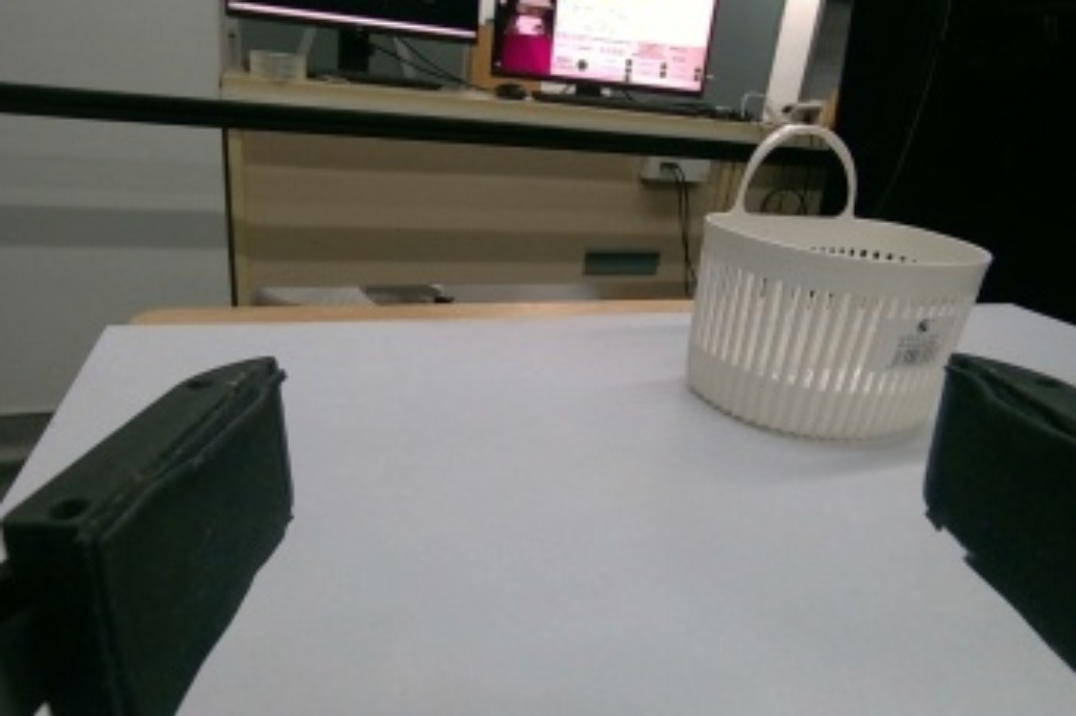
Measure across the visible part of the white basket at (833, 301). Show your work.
Real size ≈ 13.8 cm
Opposite edges: (704, 245), (954, 336)
Size in the image = √((954 − 704)² + (336 − 245)²) = 266 px
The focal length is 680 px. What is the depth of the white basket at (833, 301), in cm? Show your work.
Depth = focal length × real size / size in the image = 680 × 13.8 / 266 = 35.3 cm
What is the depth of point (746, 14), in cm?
453.3
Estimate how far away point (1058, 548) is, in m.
0.071
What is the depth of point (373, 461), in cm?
30.1
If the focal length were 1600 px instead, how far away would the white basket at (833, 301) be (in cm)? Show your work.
Depth = focal length × real size / size in the image = 1600 × 13.8 / 266 = 83.0 cm
